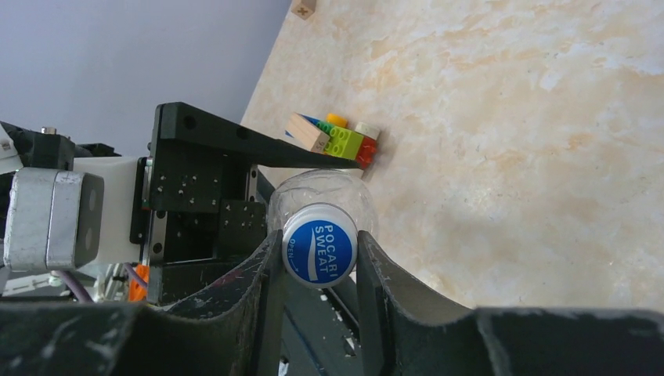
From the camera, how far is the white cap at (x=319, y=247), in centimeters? approximately 12.9 cm
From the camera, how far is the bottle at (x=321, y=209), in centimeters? approximately 13.4 cm
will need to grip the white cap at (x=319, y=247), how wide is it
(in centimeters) approximately 2.8 cm
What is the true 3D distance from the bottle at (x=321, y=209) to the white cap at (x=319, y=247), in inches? approximately 0.6 in
